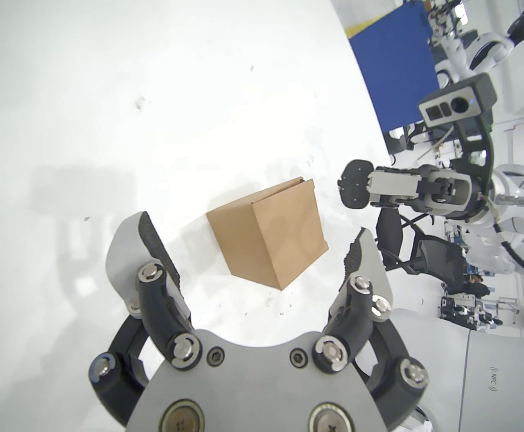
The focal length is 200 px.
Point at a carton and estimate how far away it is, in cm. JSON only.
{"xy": [270, 235], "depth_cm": 16.6}
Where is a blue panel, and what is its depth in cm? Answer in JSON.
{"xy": [393, 61], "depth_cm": 104.0}
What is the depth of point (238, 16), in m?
0.26
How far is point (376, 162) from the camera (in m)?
0.55
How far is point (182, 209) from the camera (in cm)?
19.7
